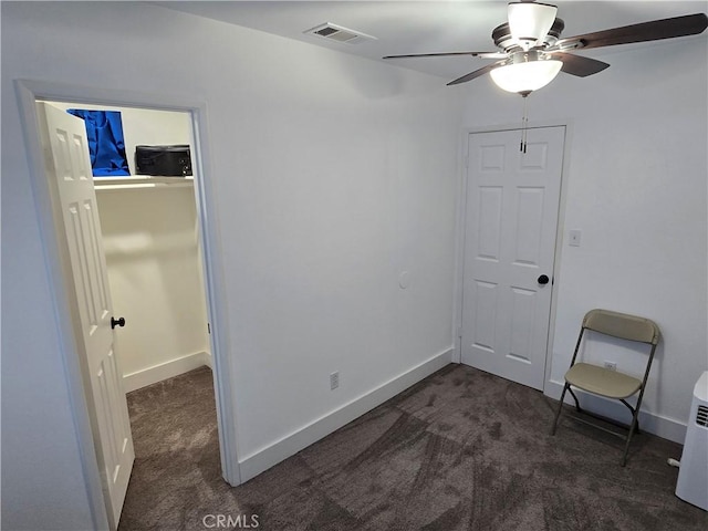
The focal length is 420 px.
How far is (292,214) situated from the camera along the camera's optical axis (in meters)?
2.41

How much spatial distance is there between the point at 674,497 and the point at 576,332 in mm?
1122

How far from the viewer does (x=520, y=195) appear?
3229mm

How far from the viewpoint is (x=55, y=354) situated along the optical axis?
1694 millimetres

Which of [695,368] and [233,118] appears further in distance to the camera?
[695,368]

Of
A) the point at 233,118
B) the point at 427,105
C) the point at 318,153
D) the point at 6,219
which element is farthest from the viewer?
the point at 427,105

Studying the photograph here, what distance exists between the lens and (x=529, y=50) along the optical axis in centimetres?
161

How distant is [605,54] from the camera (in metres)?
2.66

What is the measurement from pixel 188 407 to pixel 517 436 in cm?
235

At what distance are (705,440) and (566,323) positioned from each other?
1.12m

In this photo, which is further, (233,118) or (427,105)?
(427,105)

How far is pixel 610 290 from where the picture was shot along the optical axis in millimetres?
2885

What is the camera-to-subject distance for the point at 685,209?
252cm

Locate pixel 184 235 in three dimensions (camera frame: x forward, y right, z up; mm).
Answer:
(3518, -1416, 254)

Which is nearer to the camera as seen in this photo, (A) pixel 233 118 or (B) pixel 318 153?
(A) pixel 233 118

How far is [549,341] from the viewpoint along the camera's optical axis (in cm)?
325

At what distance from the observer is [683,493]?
2.23m

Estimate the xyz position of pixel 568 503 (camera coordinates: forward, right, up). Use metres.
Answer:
(2.24, 1.13, -1.26)

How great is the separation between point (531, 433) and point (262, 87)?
2.72 metres

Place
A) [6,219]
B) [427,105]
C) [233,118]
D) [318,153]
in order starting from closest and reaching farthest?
[6,219] → [233,118] → [318,153] → [427,105]

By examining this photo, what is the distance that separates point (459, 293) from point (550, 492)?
1.76 metres

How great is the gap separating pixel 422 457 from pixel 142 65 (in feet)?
8.41

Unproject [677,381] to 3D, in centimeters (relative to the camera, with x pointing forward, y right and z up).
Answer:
(268, 205, -73)
